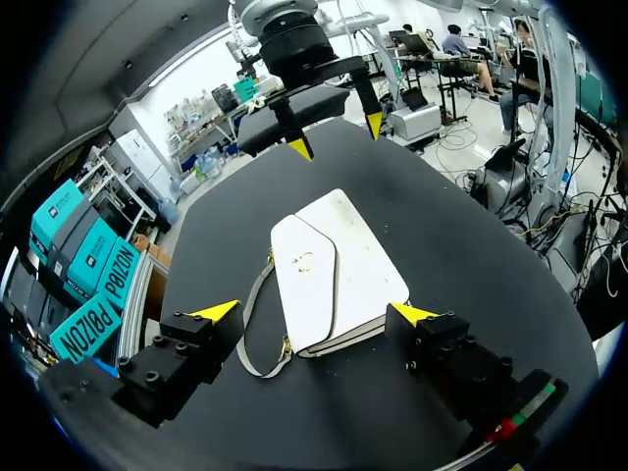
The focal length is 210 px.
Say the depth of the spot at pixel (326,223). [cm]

27.4 cm.

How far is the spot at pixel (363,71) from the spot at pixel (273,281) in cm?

32.6 cm.

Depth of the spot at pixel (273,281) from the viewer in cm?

32.3 cm.

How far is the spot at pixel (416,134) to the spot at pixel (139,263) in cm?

216.0 cm.

